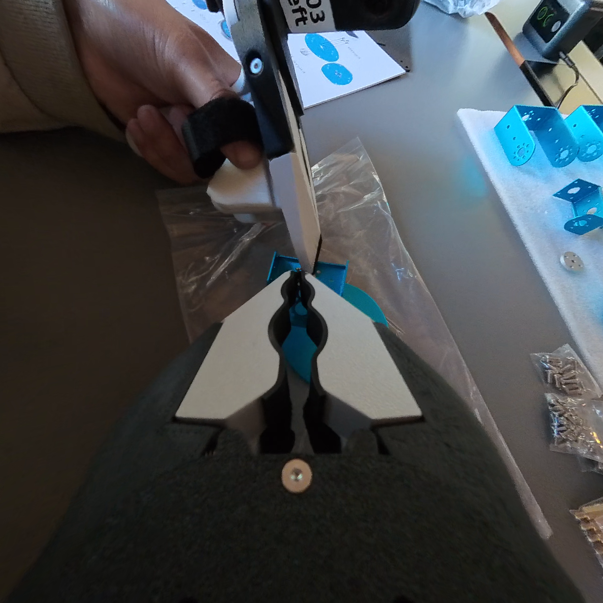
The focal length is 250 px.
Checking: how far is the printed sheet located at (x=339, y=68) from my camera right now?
About 286 mm.

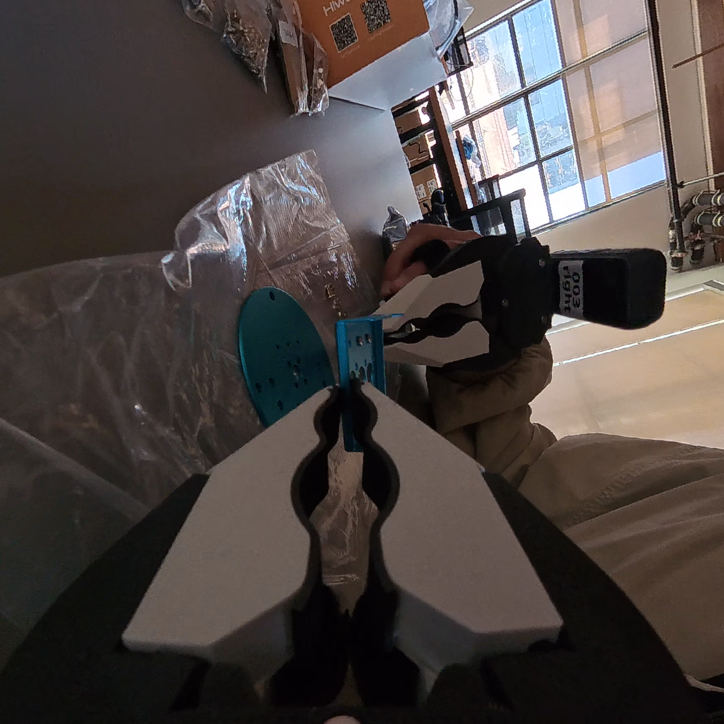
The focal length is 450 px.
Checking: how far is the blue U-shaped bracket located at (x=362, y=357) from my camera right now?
About 163 mm.

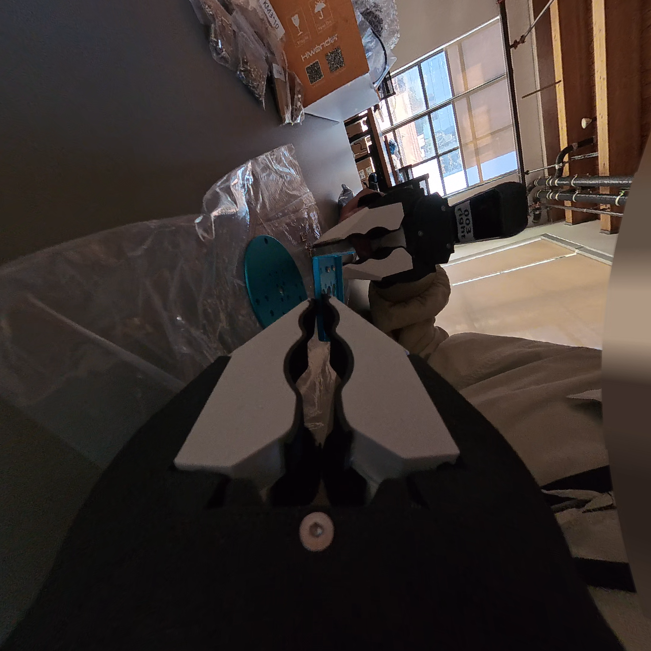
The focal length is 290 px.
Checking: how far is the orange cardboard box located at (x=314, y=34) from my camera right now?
About 305 mm.

